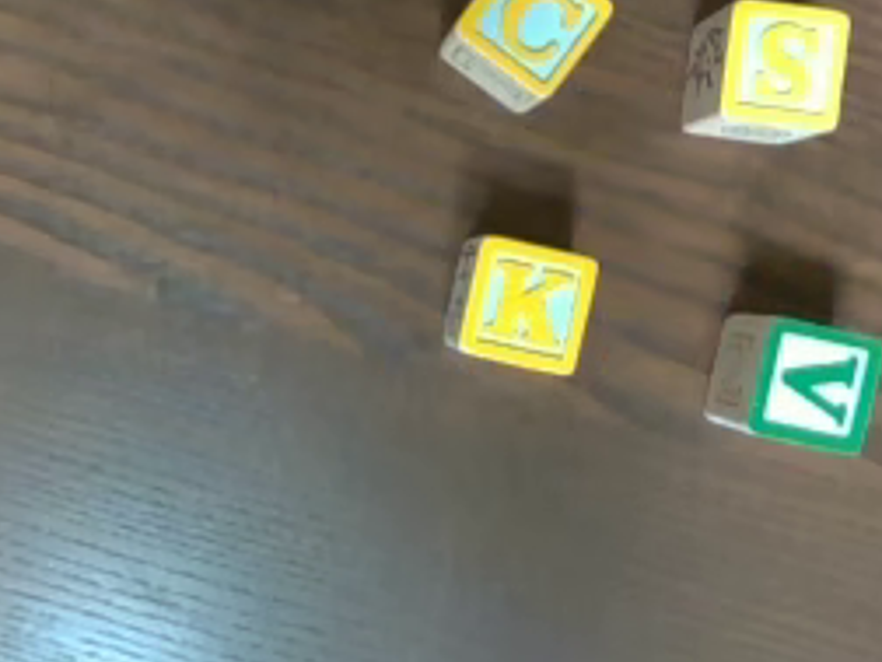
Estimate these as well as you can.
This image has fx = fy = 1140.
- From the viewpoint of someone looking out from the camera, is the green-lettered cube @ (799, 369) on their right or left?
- right
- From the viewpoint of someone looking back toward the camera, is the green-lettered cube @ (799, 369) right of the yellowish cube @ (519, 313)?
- no
